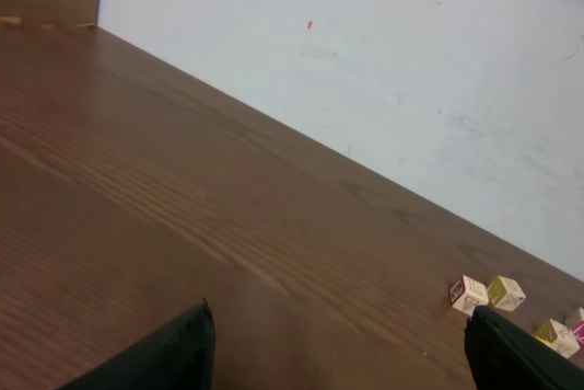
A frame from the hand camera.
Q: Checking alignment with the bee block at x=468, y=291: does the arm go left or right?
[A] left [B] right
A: B
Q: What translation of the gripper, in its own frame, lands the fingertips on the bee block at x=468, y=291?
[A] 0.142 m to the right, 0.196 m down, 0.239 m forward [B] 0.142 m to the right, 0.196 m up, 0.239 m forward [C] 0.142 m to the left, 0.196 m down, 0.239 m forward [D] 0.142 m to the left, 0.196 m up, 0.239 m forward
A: A
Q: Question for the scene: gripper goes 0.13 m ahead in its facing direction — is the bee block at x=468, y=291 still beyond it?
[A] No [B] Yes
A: B
